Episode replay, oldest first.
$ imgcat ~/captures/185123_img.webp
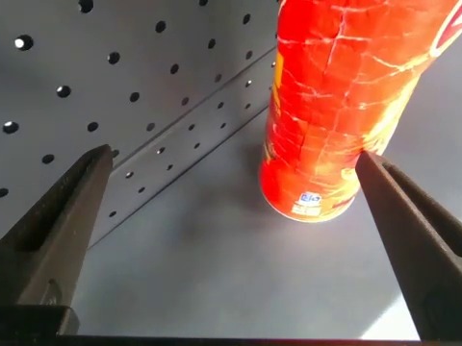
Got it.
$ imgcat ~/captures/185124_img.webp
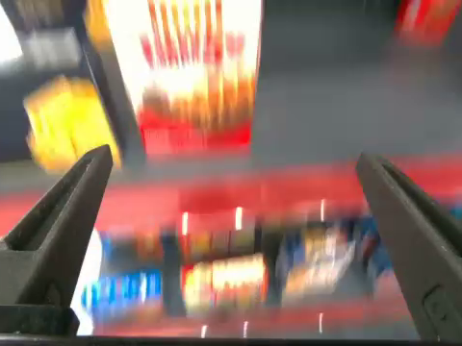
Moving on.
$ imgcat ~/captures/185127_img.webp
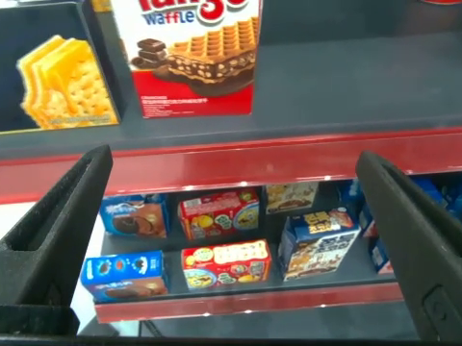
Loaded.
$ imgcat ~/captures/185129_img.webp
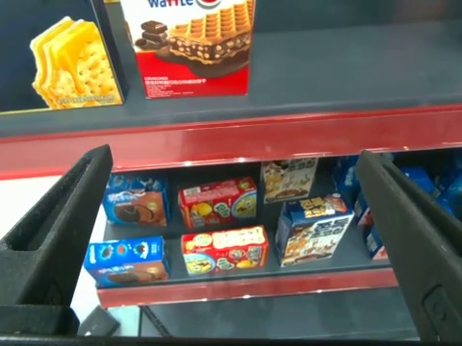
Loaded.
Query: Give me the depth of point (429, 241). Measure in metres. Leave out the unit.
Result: 0.087
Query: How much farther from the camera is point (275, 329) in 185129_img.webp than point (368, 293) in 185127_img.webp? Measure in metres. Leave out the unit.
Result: 0.299
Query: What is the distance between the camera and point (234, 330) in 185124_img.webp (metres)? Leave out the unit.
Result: 0.557
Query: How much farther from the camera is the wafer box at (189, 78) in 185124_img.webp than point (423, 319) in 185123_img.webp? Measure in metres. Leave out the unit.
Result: 0.134
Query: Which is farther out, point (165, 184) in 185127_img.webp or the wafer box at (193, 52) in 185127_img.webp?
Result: point (165, 184) in 185127_img.webp
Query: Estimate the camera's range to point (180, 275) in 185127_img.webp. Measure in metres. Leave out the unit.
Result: 0.550
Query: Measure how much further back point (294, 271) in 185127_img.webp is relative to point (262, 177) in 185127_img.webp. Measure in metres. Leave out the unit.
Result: 0.264
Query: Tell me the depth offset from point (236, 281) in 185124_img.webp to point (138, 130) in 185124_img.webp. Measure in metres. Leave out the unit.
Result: -0.233
